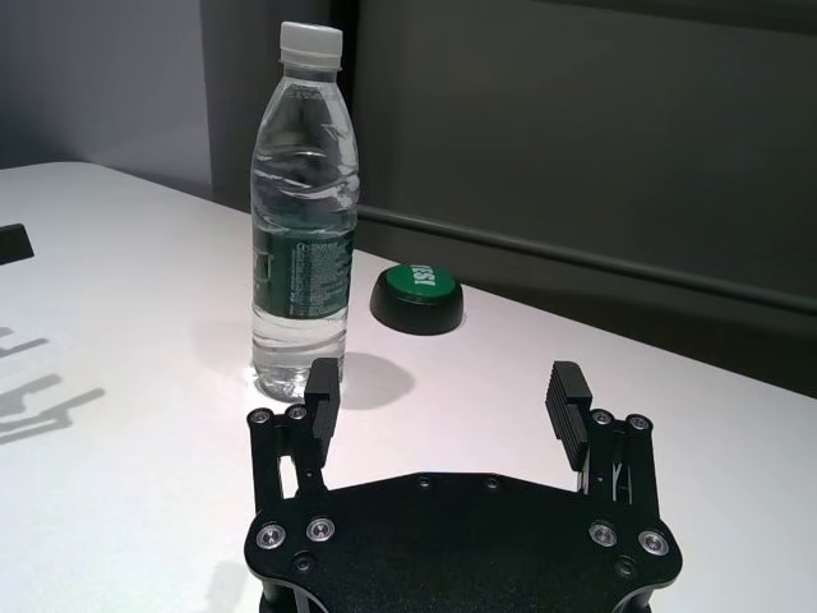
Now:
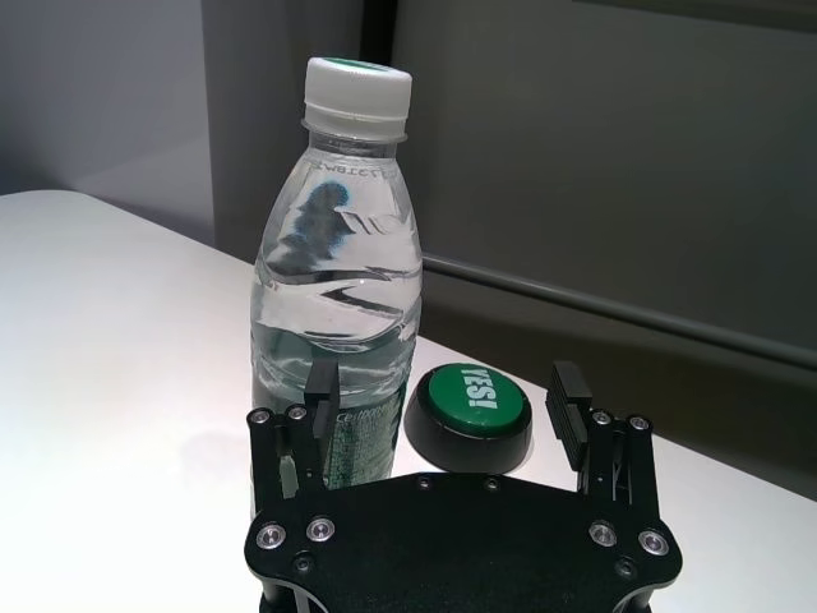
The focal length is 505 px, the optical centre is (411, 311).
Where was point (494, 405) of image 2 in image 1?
[433, 283]
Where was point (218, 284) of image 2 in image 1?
[220, 225]
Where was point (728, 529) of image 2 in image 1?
[605, 362]
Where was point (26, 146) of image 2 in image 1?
[42, 126]
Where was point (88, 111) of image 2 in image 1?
[98, 92]
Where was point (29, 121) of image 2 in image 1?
[45, 104]
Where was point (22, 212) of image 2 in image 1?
[48, 180]
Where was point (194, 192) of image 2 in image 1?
[193, 156]
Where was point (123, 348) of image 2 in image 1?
[151, 266]
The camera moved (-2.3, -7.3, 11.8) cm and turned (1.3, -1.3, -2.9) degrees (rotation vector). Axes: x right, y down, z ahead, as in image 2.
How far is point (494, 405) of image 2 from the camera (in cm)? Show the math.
In image 1: (433, 283)
Lens distortion: small
Without the rotation = (433, 283) rotated by (-1.3, 1.3, 2.9) degrees = (446, 296)
Disparity in y = 296 - 405 = -109 px
Pixels from centre = 296 - 311 = -15 px
Depth = (focal length · move down - pixels from centre · move ahead) / disparity = (505 · (-7.3) - (-15) · 11.8) / (-109) = (-3686.5 - (-177)) / (-109) = -3509.5 / (-109) = 32.2 cm
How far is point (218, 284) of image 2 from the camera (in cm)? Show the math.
In image 1: (220, 225)
Lens distortion: small
Without the rotation = (220, 225) rotated by (-1.3, 1.3, 2.9) degrees = (238, 228)
Disparity in y = 228 - 284 = -56 px
Pixels from centre = 228 - 311 = -83 px
Depth = (focal length · move down - pixels from centre · move ahead) / disparity = (505 · (-7.3) - (-83) · 11.8) / (-56) = (-3686.5 - (-979.4)) / (-56) = -2707.1 / (-56) = 48.3 cm
